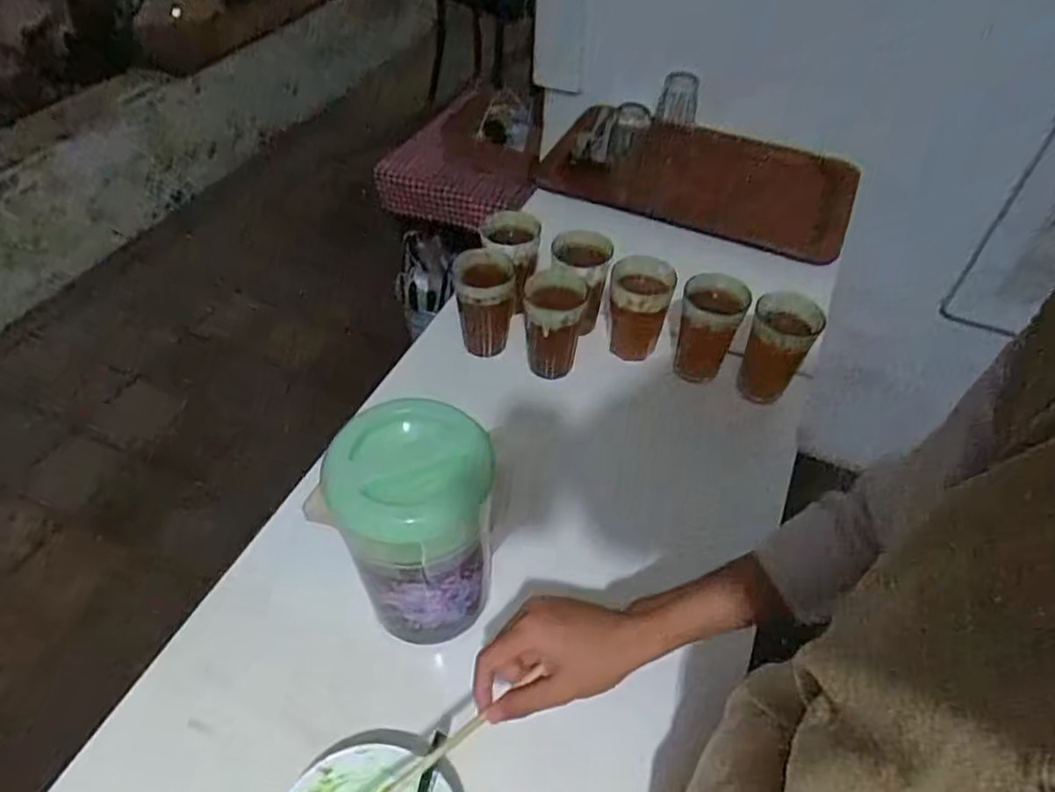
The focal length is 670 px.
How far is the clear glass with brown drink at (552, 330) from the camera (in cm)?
82.6
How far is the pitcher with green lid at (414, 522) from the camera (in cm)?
56.2
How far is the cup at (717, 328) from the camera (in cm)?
83.3
